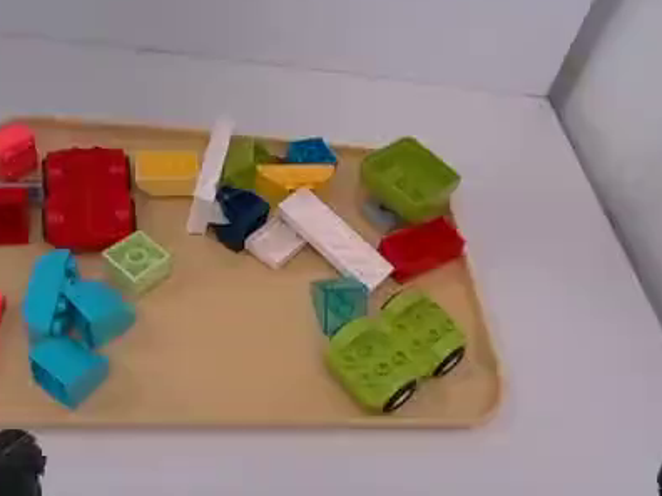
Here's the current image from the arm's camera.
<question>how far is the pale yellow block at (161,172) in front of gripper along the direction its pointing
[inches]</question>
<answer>Around 15.8 inches forward.</answer>
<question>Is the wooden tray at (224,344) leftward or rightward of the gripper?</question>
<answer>left</answer>
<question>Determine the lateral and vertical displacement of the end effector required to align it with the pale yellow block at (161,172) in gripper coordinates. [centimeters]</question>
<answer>The gripper should go 14.9 centimeters left and 11.3 centimeters down.</answer>
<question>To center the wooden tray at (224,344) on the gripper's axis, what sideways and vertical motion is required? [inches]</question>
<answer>The sideways and vertical offset from the gripper's axis to the wooden tray at (224,344) is 3.4 inches left and 7.6 inches down.</answer>
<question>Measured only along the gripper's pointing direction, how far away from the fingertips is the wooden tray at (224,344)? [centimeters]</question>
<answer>Around 29.0 centimeters to go.</answer>
